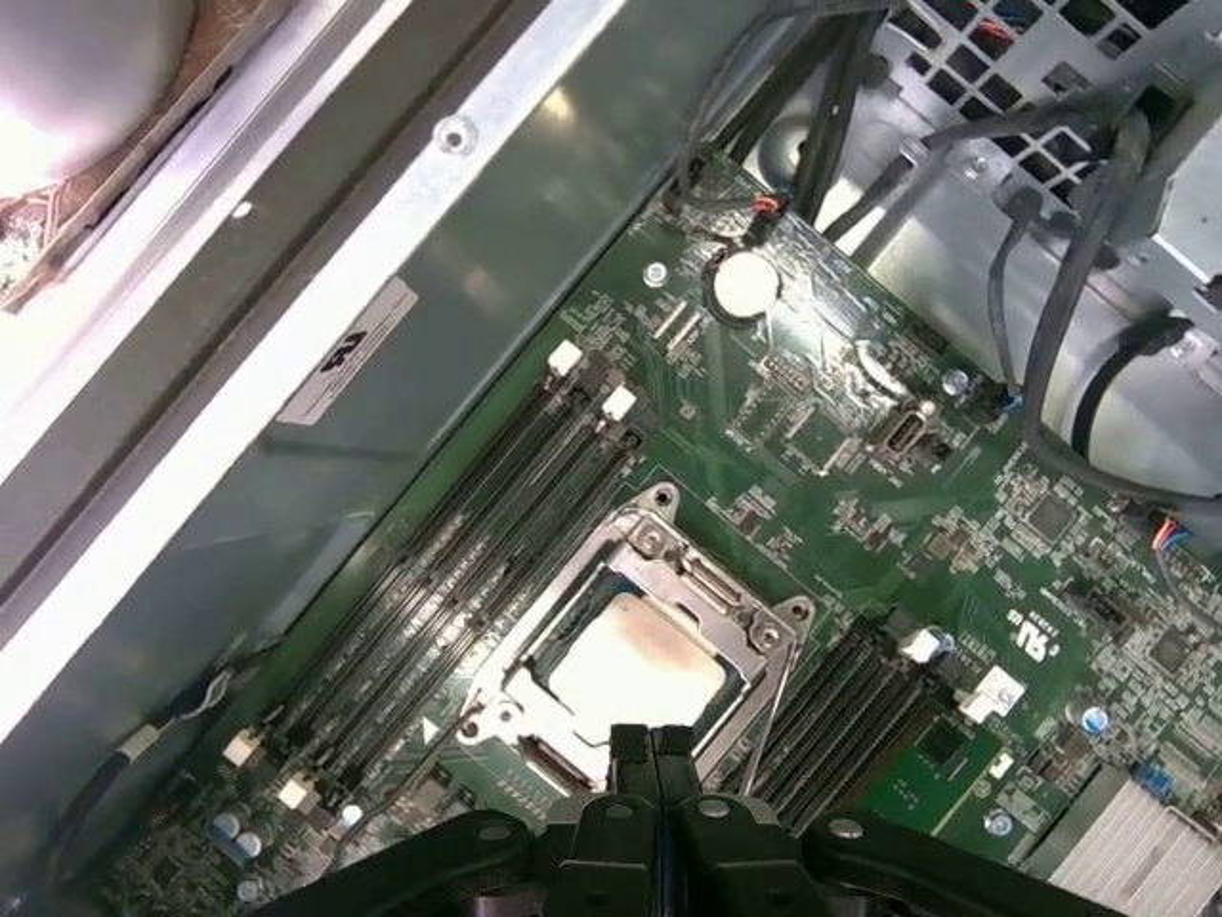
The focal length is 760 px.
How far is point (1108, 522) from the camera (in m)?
0.240
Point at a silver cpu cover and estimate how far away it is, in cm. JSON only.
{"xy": [646, 635], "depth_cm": 22.8}
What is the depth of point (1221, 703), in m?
0.241
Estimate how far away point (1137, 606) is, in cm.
24.0
